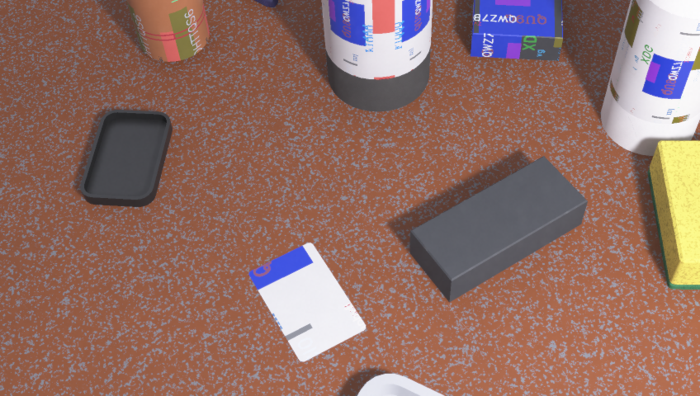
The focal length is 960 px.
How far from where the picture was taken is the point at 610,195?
751mm

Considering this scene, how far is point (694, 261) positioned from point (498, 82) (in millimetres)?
239

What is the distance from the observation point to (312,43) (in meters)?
0.858

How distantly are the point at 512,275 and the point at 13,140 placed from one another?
425 millimetres

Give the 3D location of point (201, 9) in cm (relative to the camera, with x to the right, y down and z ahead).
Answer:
(-12.8, -16.2, 82.6)

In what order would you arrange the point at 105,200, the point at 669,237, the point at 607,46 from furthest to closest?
the point at 607,46, the point at 105,200, the point at 669,237

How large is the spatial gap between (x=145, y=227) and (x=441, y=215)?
0.230m

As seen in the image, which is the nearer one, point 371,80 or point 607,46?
point 371,80

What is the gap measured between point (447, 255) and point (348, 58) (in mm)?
186

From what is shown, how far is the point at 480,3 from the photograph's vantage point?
0.839m

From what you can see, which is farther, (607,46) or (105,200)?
(607,46)

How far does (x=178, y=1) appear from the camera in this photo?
2.604ft

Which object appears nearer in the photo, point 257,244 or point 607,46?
point 257,244

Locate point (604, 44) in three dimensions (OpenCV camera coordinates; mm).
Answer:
(223, -134, 844)

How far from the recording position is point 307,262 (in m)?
0.725

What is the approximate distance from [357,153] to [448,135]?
7.7cm

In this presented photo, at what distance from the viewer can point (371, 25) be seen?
0.728 meters

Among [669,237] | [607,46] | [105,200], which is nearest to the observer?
[669,237]

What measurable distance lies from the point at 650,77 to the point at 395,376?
0.943ft

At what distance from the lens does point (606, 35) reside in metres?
0.850

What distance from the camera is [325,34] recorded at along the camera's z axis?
30.69 inches

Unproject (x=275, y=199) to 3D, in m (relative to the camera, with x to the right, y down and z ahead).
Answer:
(-0.059, 0.001, 0.761)

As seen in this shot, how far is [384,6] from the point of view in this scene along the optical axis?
712mm
